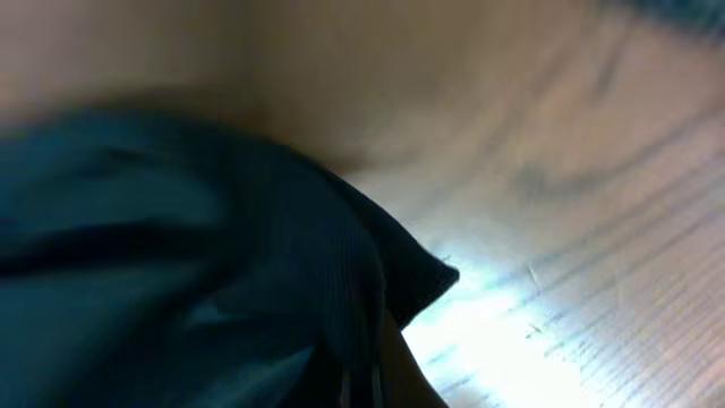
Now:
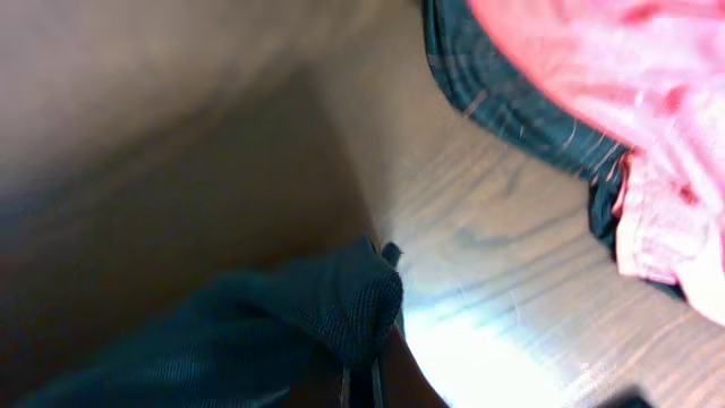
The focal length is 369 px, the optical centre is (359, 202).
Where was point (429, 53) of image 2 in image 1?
out of view
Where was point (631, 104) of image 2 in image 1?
out of view
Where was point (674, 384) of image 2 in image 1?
out of view
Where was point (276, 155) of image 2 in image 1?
[182, 80]
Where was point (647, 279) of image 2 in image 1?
out of view
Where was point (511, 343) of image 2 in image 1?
[610, 334]
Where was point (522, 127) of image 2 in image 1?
out of view
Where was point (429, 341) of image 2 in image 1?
[486, 351]
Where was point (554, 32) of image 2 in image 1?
out of view
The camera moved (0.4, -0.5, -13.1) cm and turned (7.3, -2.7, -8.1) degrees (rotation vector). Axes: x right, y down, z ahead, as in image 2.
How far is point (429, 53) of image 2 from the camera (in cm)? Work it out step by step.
Match in image 1: out of view, so can't triangulate
Estimated depth ≈ 28.9 cm
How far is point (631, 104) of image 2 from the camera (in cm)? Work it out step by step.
Match in image 1: out of view, so can't triangulate
Estimated depth ≈ 27.2 cm
